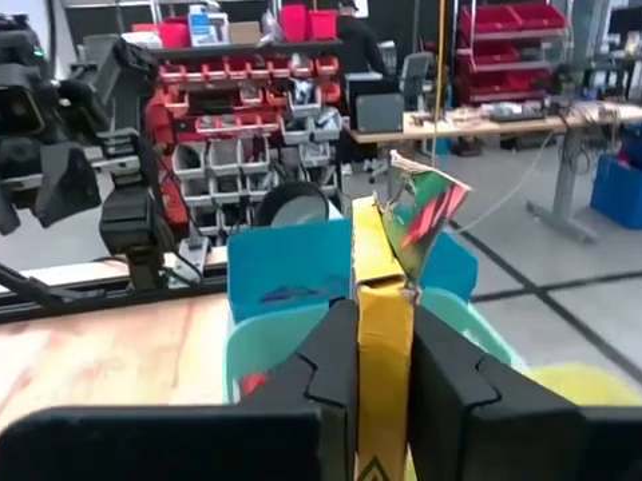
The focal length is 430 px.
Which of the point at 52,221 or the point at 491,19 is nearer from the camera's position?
the point at 52,221

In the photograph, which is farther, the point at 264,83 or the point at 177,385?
the point at 264,83

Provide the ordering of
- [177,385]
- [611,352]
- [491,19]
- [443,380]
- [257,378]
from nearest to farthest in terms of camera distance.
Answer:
[443,380] → [257,378] → [177,385] → [611,352] → [491,19]

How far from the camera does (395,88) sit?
2165 mm

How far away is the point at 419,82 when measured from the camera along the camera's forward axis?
134.02 inches

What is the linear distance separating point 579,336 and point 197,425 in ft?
7.139

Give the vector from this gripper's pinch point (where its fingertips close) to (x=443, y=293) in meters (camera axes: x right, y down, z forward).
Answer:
(0.071, 0.017, 0.187)

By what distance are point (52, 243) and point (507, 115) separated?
3.038 metres

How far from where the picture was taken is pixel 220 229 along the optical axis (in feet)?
7.673

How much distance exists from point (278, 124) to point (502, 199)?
80.14 inches

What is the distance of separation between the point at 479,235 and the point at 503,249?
0.772ft

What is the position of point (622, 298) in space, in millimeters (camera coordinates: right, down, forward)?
(1494, 288, 2083)

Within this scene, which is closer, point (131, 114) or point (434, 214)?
point (434, 214)

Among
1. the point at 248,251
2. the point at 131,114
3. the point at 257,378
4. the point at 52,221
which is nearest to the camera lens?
the point at 257,378

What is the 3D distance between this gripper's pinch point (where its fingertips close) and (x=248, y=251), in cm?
29.1

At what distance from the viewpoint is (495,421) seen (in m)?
0.050

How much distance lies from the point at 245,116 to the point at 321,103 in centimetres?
39.7

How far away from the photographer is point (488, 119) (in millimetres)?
2442

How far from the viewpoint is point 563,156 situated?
2729 mm

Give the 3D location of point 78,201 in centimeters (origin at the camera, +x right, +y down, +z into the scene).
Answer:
(-20.6, -3.3, 36.9)

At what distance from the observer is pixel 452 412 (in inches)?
2.45

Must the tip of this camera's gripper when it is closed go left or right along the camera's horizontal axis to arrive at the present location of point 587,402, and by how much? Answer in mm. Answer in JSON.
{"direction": "right", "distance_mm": 113}

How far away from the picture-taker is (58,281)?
0.750m

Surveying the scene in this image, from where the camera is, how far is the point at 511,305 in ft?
6.910

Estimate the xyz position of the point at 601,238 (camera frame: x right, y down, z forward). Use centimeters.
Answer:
(176.4, -1.2, 265.7)

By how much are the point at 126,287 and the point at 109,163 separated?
378 mm

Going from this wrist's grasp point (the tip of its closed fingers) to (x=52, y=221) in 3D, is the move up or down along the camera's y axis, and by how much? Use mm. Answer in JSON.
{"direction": "up", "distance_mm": 34}
